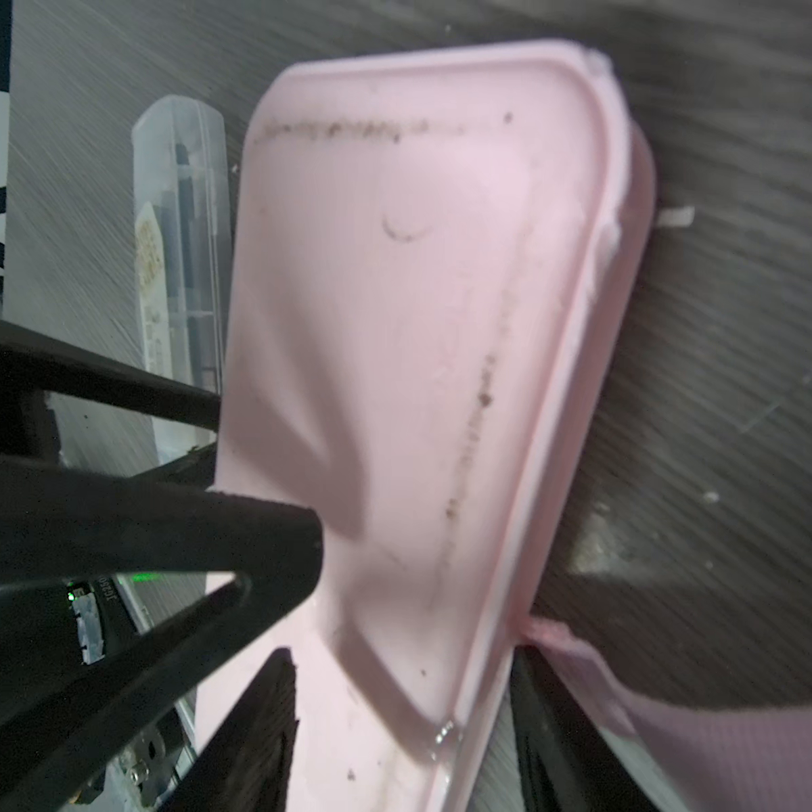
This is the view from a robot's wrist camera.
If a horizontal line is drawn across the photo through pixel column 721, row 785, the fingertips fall above it.
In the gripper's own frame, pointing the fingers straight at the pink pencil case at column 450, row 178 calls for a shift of 0.8 centimetres right and 8.5 centimetres up.
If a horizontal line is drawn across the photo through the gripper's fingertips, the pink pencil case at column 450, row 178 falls above it.
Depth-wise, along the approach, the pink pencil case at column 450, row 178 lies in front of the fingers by 2.1 centimetres.
